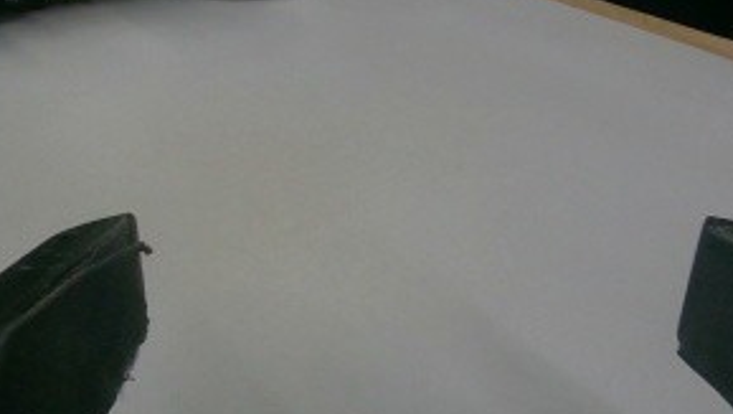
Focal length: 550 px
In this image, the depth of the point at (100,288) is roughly seven centimetres.
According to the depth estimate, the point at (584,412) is seventeen centimetres from the camera.
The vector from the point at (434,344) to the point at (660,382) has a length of seven centimetres.
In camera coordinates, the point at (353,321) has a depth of nineteen centimetres.
